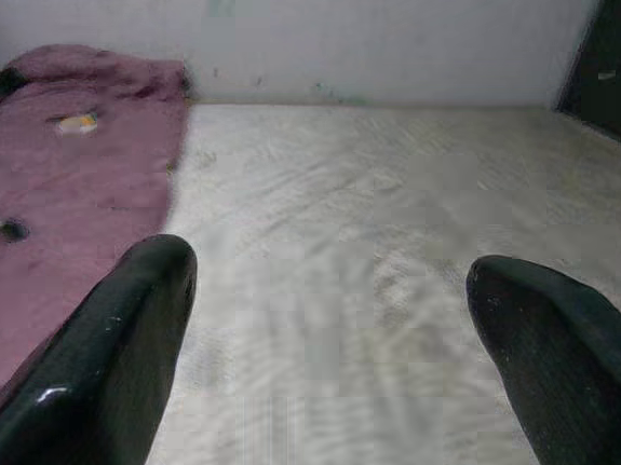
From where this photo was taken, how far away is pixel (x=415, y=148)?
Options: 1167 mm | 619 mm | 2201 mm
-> 1167 mm
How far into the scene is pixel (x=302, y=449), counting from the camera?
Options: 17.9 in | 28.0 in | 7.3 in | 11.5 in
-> 17.9 in
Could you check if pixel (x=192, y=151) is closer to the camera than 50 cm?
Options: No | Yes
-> No
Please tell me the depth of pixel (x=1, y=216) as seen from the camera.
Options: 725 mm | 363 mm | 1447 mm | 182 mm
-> 725 mm
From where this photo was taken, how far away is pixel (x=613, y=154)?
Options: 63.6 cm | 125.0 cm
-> 125.0 cm
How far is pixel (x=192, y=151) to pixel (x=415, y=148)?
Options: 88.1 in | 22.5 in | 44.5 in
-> 22.5 in
